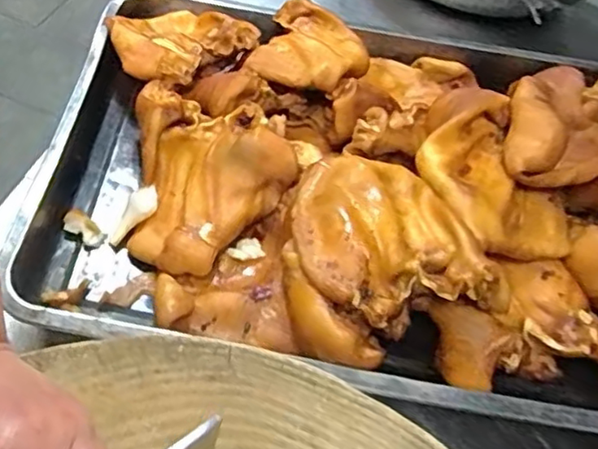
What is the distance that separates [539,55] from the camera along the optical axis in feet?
2.224

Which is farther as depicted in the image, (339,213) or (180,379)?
(339,213)

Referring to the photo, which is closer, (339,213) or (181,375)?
(181,375)

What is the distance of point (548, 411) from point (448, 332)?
0.239ft

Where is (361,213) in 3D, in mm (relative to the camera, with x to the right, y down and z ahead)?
(42, -9, 452)

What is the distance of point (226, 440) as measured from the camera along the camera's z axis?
0.360 meters

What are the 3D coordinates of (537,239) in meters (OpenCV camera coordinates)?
(0.176, 0.007, 0.511)

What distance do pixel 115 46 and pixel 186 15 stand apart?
10.3 cm

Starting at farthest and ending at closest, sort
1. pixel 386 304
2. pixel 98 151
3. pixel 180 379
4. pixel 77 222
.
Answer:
pixel 98 151
pixel 77 222
pixel 386 304
pixel 180 379

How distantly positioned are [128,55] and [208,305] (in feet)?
0.850

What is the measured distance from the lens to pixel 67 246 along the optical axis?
488 millimetres

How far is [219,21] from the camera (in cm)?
61.2

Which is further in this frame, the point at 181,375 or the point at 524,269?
the point at 524,269

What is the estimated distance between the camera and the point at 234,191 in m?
0.498

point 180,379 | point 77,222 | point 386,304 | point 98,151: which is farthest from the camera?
point 98,151

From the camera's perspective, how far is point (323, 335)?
0.433 metres

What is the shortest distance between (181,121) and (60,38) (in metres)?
1.534

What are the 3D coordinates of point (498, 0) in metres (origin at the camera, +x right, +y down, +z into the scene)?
(0.231, -0.266, 0.746)

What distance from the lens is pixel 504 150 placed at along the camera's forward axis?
513 millimetres

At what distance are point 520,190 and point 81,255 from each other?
352 millimetres

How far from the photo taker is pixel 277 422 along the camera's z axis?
37.1 cm

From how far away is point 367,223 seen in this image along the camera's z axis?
45.0cm

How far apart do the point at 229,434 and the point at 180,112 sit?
0.272 meters
